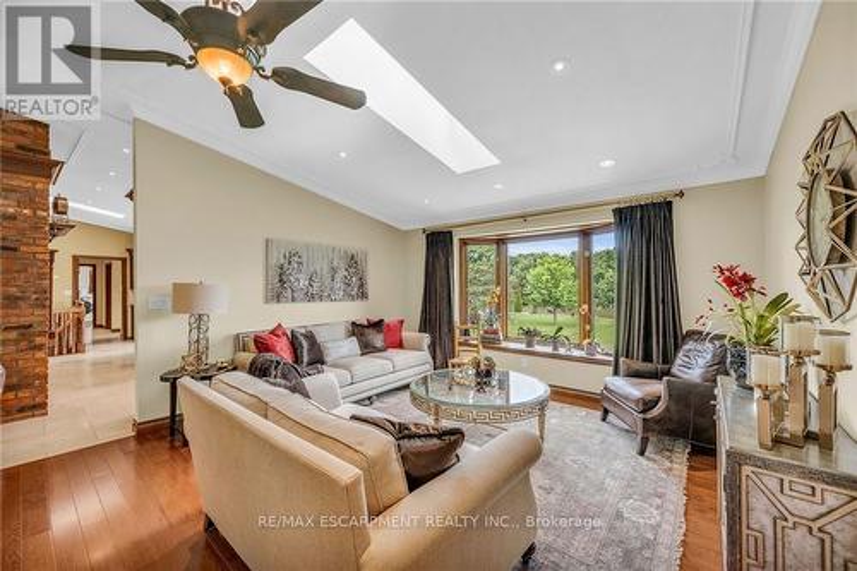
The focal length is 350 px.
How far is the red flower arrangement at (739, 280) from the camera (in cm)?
208.2
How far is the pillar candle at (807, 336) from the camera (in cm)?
125.9
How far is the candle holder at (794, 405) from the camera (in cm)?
130.1
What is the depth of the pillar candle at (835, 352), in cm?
125.2
